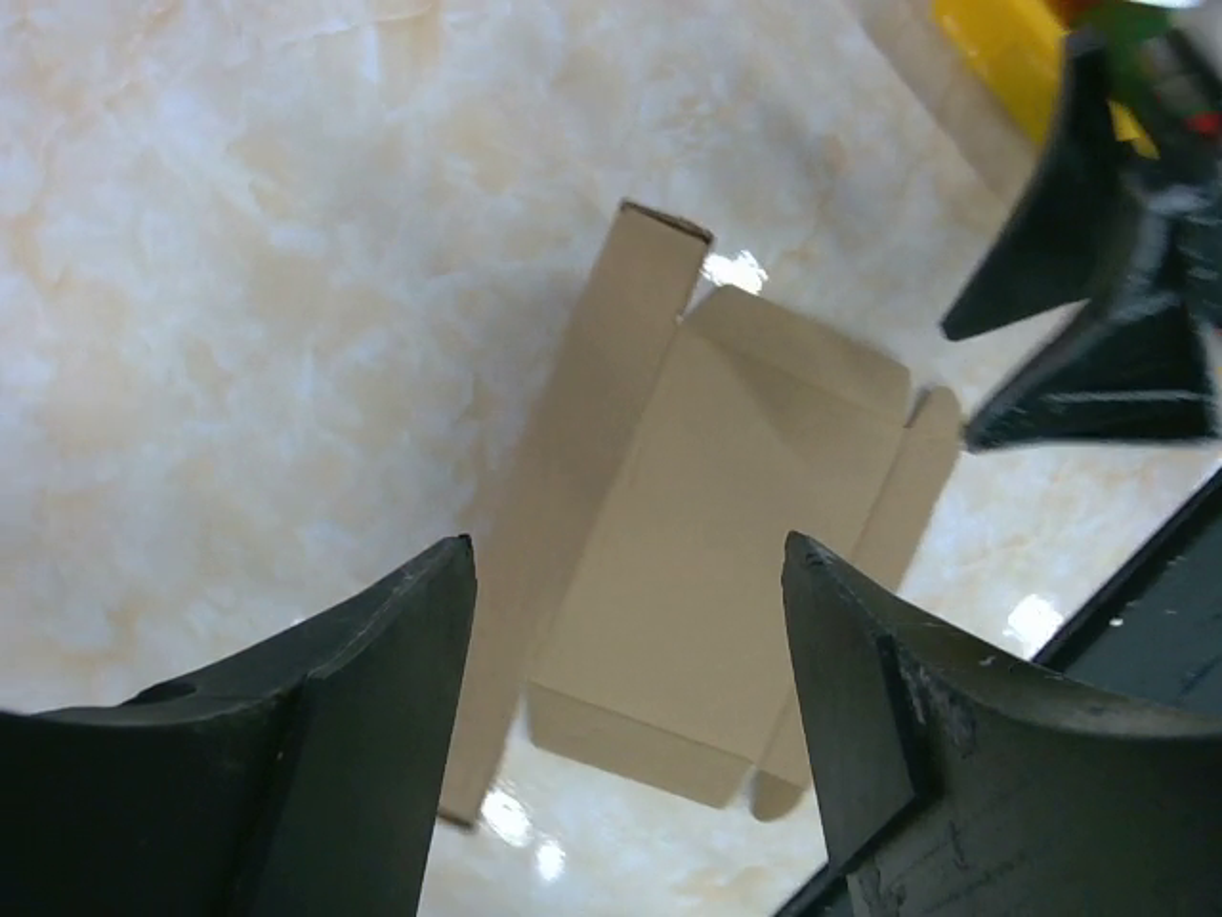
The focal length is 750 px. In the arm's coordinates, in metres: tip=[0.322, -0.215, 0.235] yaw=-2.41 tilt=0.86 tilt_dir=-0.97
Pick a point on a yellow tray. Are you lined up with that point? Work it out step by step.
Yellow tray: pixel (1007, 39)
Where the gripper would land if lowered straight down: (592, 518)
Gap right in the image: about 0.200 m
Gap up in the image: about 0.206 m
Image right, in the arm's axes = (cos(yaw), sin(yaw)) = (cos(-2.41), sin(-2.41)) = (-0.744, -0.668)
Image up, in the arm's axes = (-sin(yaw), cos(yaw)) = (0.668, -0.744)
Move = gap right * image right + gap up * image up = 0.200 * (-0.744, -0.668) + 0.206 * (0.668, -0.744) = (-0.011, -0.287) m
New position = tip + move = (0.322, -0.215) + (-0.011, -0.287) = (0.311, -0.502) m
Distance to move = sqrt((-0.011)^2 + (-0.287)^2) = 0.287 m
Lined up (within 0.02 m)? 0.287 >= 0.02, so no
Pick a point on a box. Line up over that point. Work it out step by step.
Box: pixel (736, 425)
Where the gripper would land if lowered straight down: (592, 518)
Gap right in the image: about 0.085 m
Gap up in the image: about 0.031 m
Image right, in the arm's axes = (cos(yaw), sin(yaw)) = (cos(-2.41), sin(-2.41)) = (-0.744, -0.668)
Image up, in the arm's axes = (-sin(yaw), cos(yaw)) = (0.668, -0.744)
Move = gap right * image right + gap up * image up = 0.085 * (-0.744, -0.668) + 0.031 * (0.668, -0.744) = (-0.043, -0.080) m
New position = tip + move = (0.322, -0.215) + (-0.043, -0.080) = (0.279, -0.295) m
Distance to move = sqrt((-0.043)^2 + (-0.080)^2) = 0.091 m
Lined up already (within 0.02 m)? 0.091 >= 0.02, so no
